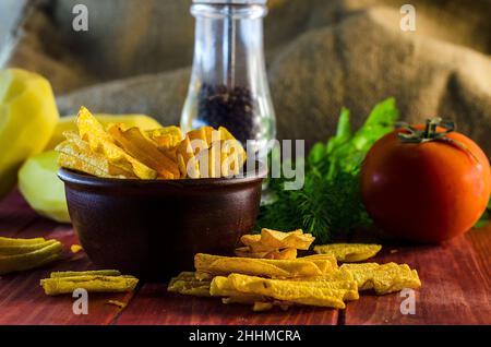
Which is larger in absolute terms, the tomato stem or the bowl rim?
the bowl rim
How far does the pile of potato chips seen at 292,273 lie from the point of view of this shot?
70.7 centimetres
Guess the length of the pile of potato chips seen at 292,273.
13.6 centimetres
